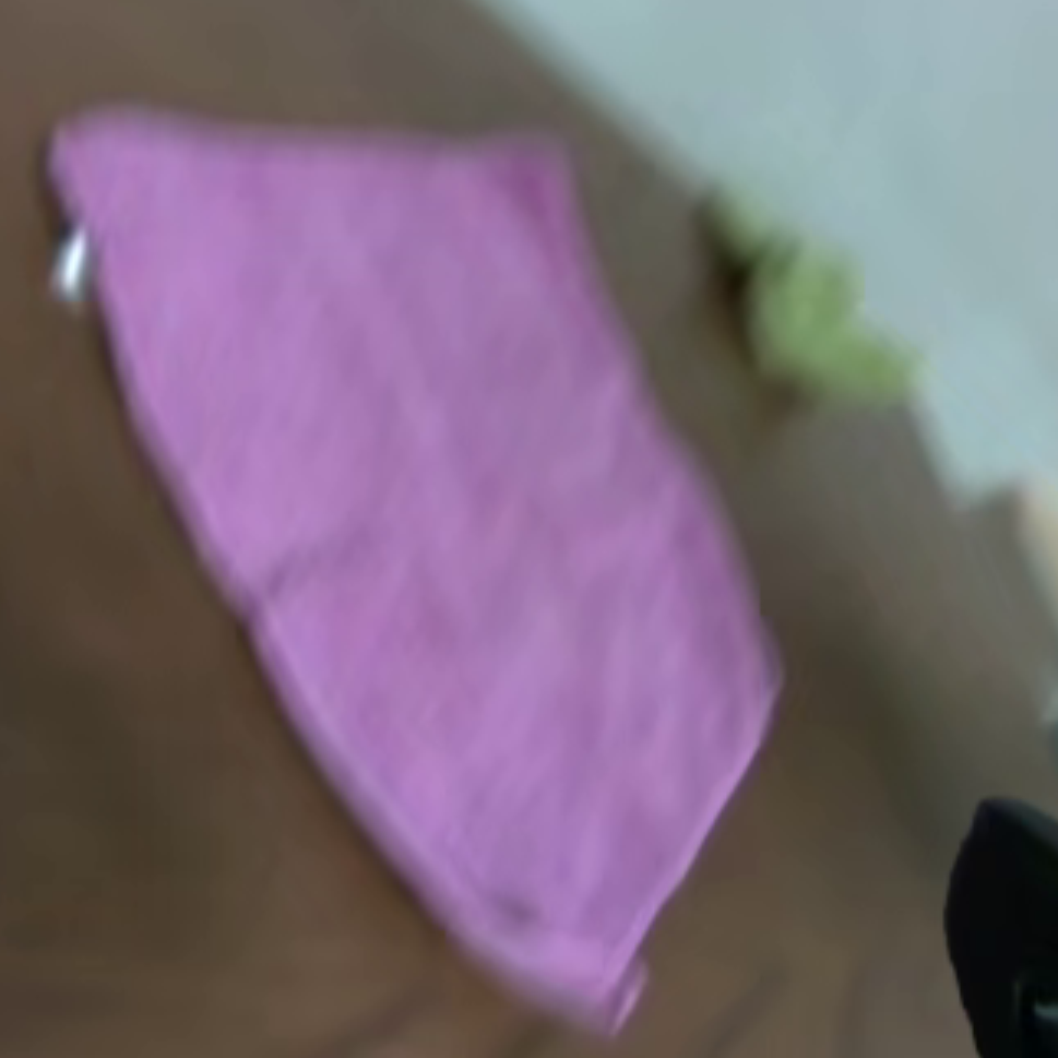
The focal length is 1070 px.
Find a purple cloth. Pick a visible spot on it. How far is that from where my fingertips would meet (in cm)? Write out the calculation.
Where the fingertips would meet: pixel (442, 850), depth ≈ 9.5 cm
Purple cloth: pixel (456, 525), depth ≈ 36.7 cm
Ahead = object depth − fingertip depth = 36.7 − 9.5 = 27.2 cm
Right of the fingertips ≈ 0.2 cm
Down from the fingertips ≈ -1.6 cm
Total distance = √(ahead² + right² + down²) = √(27.2² + 0.2² + (-1.6)²) = 27.2 cm
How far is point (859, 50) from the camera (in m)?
0.74
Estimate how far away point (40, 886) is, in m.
0.21
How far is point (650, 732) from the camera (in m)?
0.41
